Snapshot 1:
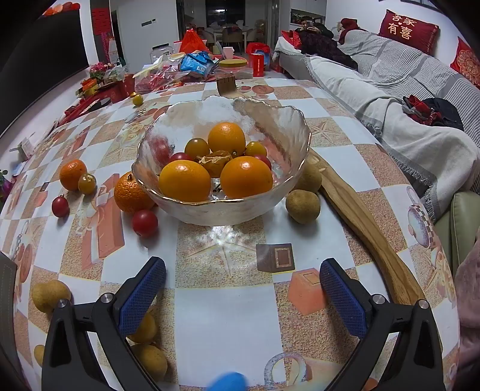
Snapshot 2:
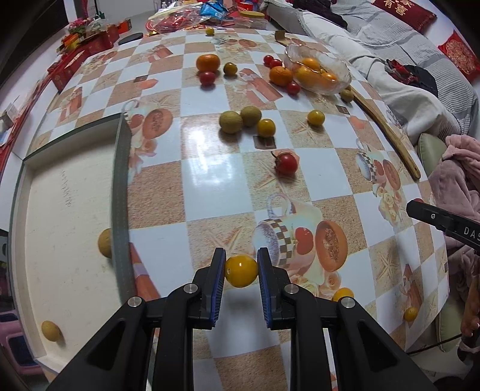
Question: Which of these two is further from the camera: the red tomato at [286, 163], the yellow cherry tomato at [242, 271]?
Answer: the red tomato

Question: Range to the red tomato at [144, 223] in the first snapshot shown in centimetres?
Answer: 12 centimetres

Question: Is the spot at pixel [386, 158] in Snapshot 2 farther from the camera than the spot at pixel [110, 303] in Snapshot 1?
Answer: yes

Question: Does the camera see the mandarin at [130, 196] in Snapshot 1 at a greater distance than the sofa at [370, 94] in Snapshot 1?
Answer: no

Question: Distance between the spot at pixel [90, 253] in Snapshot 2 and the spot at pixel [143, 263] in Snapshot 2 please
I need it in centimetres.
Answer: 6 centimetres

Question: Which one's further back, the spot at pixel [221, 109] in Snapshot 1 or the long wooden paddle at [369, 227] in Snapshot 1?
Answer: the spot at pixel [221, 109] in Snapshot 1

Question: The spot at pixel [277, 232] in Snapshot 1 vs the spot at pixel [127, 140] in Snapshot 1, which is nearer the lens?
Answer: the spot at pixel [277, 232] in Snapshot 1

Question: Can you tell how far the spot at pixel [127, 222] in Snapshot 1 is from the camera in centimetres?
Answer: 13 centimetres

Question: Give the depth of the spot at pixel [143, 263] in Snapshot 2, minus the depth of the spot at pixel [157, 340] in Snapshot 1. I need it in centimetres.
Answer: 7 centimetres

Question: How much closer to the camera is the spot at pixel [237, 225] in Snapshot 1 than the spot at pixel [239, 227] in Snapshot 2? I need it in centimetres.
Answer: 4 centimetres

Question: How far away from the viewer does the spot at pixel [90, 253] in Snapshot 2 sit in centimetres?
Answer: 14 centimetres

